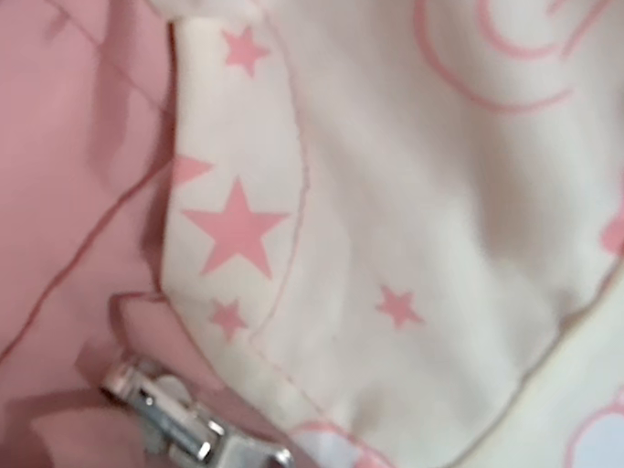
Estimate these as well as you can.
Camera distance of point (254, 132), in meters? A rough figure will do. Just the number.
0.09
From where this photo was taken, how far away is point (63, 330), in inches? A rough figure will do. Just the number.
4
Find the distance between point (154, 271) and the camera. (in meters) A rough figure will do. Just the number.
0.09
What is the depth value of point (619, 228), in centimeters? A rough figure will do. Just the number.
10
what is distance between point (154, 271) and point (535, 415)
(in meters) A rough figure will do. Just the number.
0.06
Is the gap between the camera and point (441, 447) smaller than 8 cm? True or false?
false
